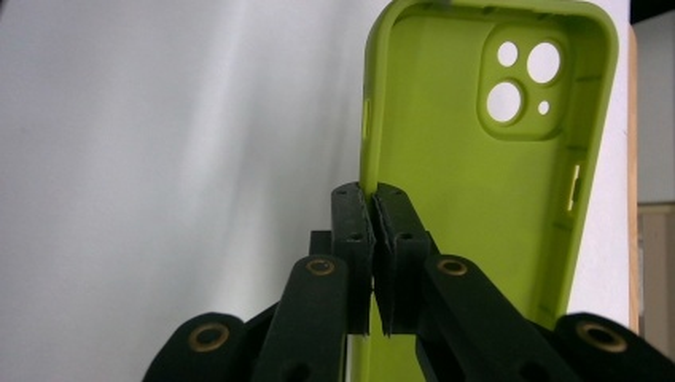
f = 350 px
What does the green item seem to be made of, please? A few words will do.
Soft plastic or silicone
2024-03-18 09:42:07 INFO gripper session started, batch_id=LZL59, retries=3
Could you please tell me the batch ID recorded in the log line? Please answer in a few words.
LZL59
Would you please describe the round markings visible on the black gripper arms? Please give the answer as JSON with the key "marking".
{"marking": "brass-coloured rings"}
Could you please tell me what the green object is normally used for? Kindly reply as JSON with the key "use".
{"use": "covering and protecting a smartphone"}
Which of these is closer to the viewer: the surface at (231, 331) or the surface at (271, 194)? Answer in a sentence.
The surface at (231, 331) is the nearer one.
